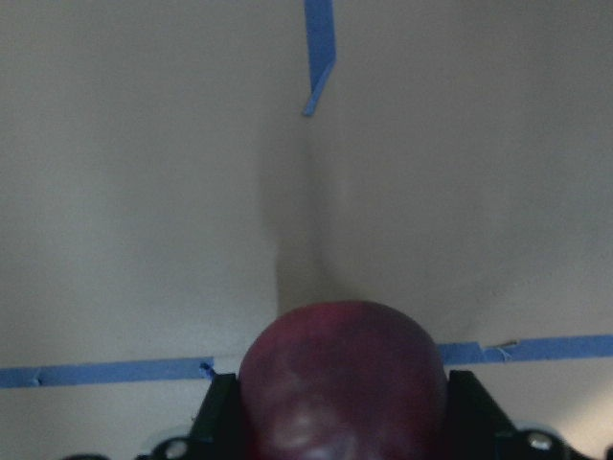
What's the depth to pixel (198, 73), in m? Answer in JSON. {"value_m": 0.164}
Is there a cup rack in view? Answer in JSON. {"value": false}
